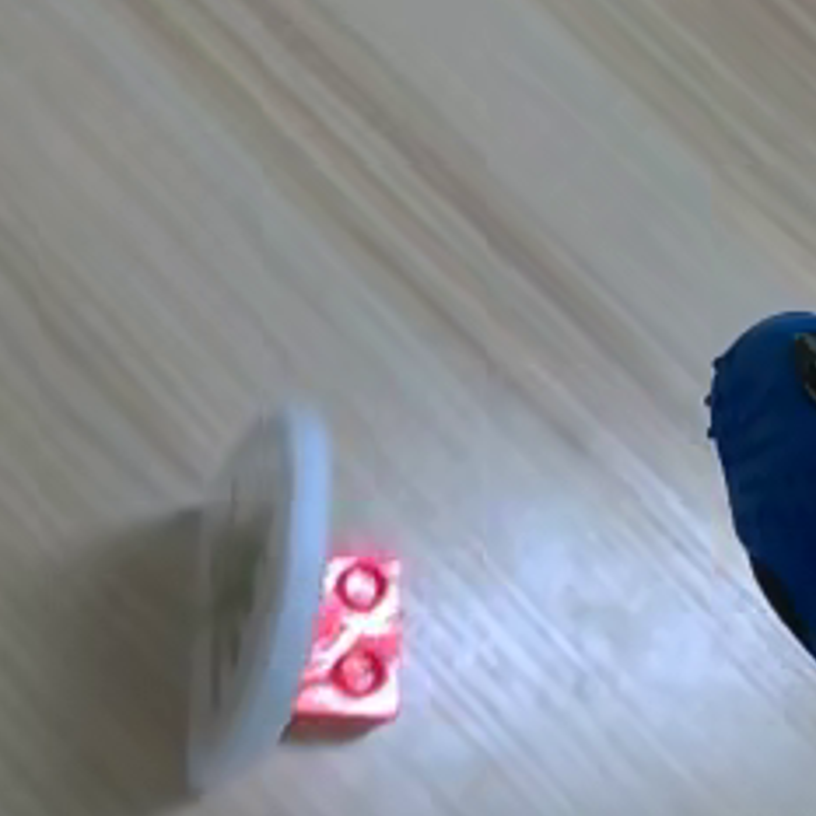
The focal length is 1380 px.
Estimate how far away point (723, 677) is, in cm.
29.7
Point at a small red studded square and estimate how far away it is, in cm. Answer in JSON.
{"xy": [351, 681], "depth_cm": 26.2}
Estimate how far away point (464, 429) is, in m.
0.31
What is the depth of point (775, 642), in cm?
30.4
